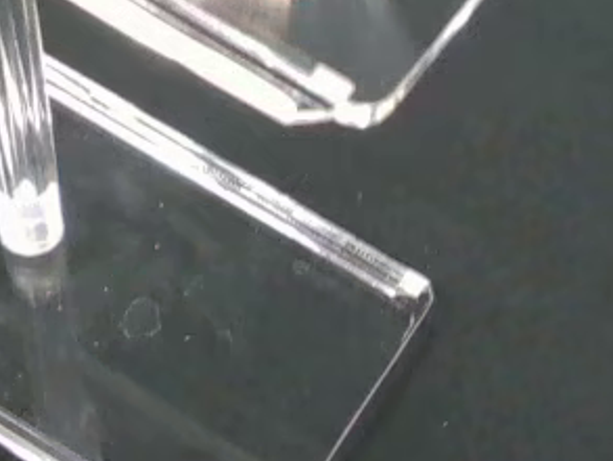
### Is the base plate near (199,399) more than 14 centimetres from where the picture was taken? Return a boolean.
true

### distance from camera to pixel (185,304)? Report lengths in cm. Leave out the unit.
35.1

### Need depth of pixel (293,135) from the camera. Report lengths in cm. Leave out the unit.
38.4

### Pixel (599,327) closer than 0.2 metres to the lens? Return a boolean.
false

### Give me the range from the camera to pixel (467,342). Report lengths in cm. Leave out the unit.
35.5

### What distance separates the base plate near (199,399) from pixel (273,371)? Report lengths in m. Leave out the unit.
0.020

